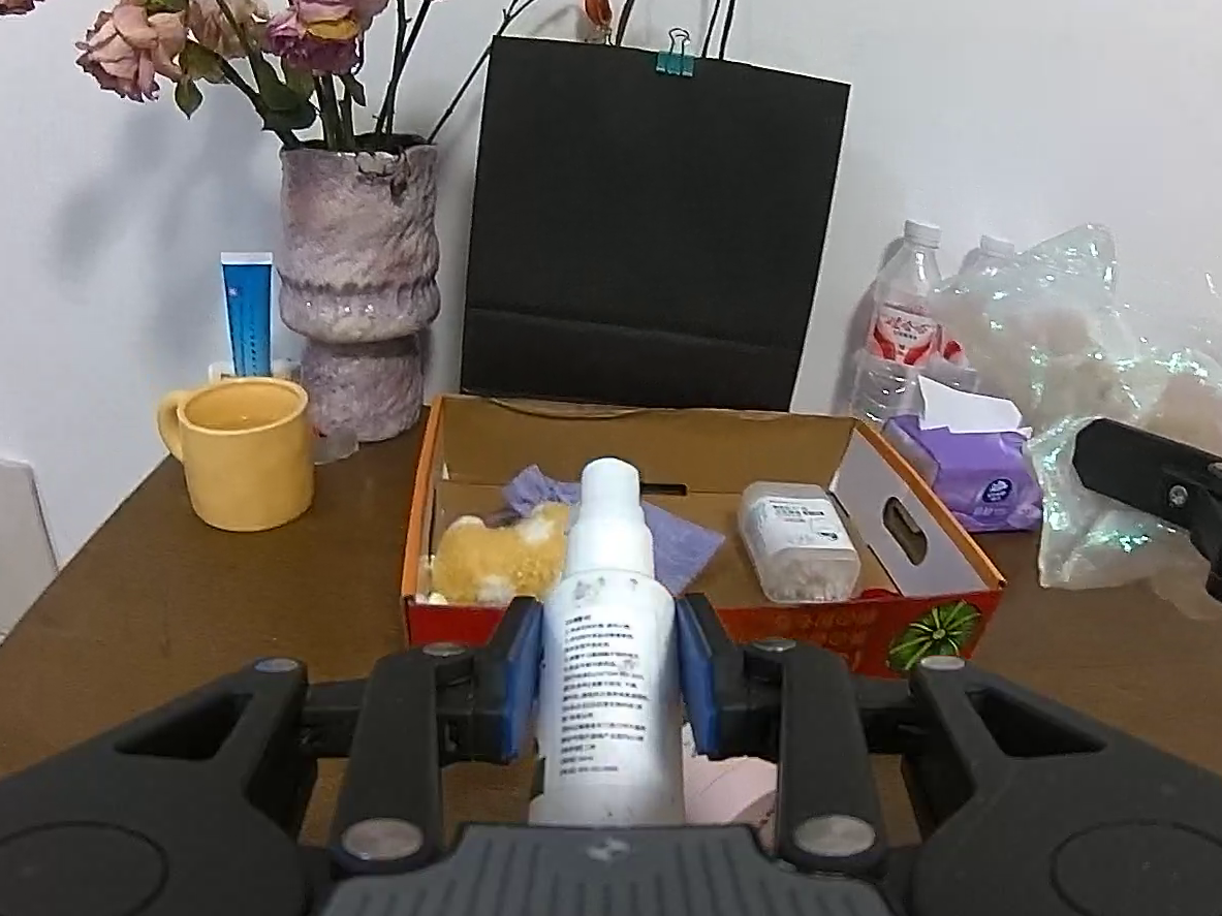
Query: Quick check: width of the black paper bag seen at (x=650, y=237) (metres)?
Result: 0.252
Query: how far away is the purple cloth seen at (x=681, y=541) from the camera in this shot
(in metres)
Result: 0.502
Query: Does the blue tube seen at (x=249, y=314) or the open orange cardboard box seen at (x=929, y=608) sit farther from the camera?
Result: blue tube
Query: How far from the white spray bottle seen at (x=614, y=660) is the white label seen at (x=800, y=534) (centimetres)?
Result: 37.9
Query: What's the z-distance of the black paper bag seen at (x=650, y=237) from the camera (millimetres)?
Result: 539
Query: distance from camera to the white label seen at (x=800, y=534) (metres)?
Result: 0.488
